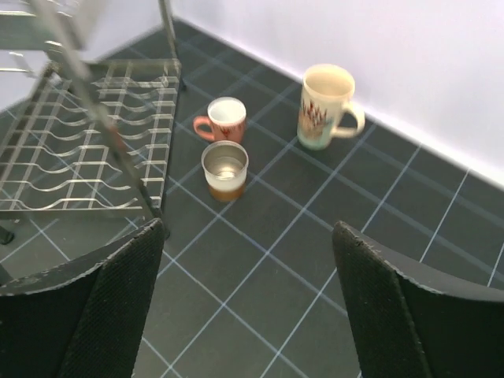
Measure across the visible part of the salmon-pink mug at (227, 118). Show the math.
True size ≈ 9.6 cm
Edge pixels: (196, 117), (245, 120)
Size in pixels = √((245 - 196)² + (120 - 117)²) = 49 px
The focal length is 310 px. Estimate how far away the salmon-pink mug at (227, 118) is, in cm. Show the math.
Depth = focal length × true size / size in pixels = 310 × 9.6 / 49 = 60.7 cm
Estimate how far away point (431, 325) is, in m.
0.068
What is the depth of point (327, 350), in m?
0.441
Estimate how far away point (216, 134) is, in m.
0.594
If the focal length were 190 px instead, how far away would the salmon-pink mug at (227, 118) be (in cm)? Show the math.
Depth = focal length × true size / size in pixels = 190 × 9.6 / 49 = 37.2 cm
